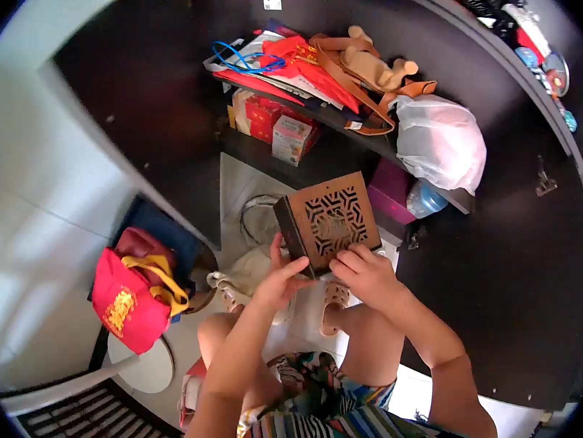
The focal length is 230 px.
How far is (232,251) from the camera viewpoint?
81.9 cm

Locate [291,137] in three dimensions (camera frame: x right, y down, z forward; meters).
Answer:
(0.001, -0.280, 0.734)

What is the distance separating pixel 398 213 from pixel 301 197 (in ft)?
2.207

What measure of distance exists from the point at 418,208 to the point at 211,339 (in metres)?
0.780

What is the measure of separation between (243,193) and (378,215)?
54.7 centimetres

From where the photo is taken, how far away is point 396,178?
2.552 feet

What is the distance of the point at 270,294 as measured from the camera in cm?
32.7

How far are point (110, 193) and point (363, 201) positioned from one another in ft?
2.310

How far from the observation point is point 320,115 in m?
0.503

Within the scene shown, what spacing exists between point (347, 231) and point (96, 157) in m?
0.772

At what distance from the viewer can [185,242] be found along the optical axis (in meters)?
0.529

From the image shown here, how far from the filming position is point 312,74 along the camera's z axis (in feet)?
1.509

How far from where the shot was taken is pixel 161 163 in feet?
3.801

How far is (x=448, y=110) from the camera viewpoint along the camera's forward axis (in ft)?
1.216

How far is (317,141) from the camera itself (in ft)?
2.941

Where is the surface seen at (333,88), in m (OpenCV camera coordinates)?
(0.100, -0.309, 0.463)

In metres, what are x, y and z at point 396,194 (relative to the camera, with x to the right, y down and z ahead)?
(0.402, -0.095, 0.788)
